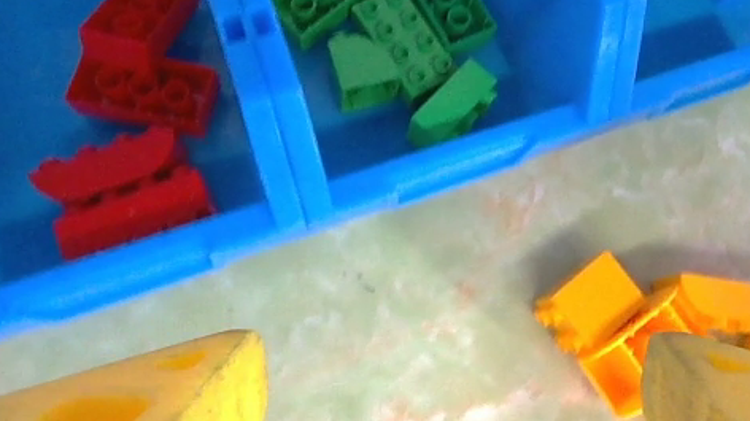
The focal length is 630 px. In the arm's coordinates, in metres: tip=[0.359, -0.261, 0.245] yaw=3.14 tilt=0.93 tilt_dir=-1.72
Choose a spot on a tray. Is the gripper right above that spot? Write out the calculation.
Tray: pixel (606, 18)
Spot straight below the gripper: (367, 369)
Gap right in the picture ~ 0.087 m
Gap up in the picture ~ 0.139 m
Picture right, in the arm's axes = (cos(yaw), sin(yaw)) = (cos(3.14), sin(3.14)) = (-1.000, 0.002)
Picture up, in the arm's axes = (-sin(yaw), cos(yaw)) = (-0.002, -1.000)
Move = gap right * picture right + gap up * picture up = 0.087 * (-1.000, 0.002) + 0.139 * (-0.002, -1.000) = (-0.087, -0.139) m
Goal = tip + move = (0.359, -0.261) + (-0.087, -0.139) = (0.272, -0.400) m
Distance to move = sqrt((-0.087)**2 + (-0.139)**2) = 0.164 m
Lined up (within 0.02 m)? 0.164 >= 0.02, so no
